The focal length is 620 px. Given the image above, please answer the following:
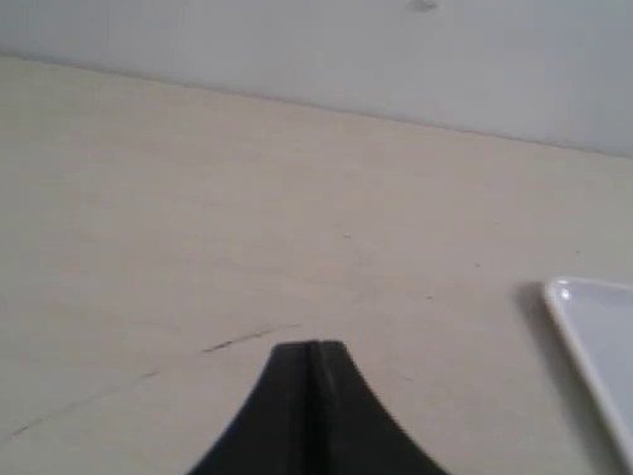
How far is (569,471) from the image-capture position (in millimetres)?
339

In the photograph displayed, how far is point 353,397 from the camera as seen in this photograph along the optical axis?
94 mm

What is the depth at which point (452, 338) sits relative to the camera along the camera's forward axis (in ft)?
1.329

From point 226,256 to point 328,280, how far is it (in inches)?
2.86

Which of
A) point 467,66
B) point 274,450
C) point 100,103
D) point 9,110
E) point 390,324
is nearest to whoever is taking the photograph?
point 274,450

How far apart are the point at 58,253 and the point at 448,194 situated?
13.01 inches

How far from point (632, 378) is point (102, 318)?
0.331 m

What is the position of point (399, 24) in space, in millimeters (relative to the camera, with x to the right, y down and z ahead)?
(81, -211, 613)

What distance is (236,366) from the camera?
35.1cm

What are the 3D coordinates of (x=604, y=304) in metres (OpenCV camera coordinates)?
(0.212, 0.049, 0.468)

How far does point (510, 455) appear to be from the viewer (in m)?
0.339

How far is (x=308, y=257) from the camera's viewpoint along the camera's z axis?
1.459ft

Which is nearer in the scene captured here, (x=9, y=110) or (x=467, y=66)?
(x=9, y=110)

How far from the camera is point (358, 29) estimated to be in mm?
616

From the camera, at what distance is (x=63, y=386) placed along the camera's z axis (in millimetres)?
319

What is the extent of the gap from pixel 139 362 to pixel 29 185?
7.50 inches

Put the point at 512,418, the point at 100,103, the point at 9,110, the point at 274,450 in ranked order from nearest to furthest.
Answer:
the point at 274,450 < the point at 512,418 < the point at 9,110 < the point at 100,103

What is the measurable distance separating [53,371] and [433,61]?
47.7cm

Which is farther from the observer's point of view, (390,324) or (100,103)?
(100,103)

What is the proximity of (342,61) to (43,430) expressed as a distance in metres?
0.463

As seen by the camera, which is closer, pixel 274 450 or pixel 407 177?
pixel 274 450

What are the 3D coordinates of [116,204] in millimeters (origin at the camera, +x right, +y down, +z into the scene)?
(-147, -24, 453)

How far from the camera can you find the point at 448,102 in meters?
0.669
